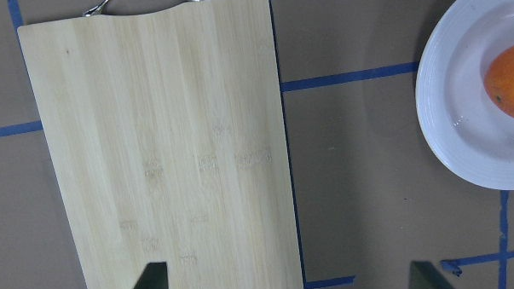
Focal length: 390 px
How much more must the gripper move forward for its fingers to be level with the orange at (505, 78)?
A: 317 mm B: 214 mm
B
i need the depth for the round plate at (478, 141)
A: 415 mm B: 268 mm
A
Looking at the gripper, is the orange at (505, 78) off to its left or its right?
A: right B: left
A
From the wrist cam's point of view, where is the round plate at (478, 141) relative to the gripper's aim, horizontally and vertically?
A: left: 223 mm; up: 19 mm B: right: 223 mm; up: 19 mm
B
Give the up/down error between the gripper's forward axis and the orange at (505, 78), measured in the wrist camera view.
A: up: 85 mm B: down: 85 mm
A
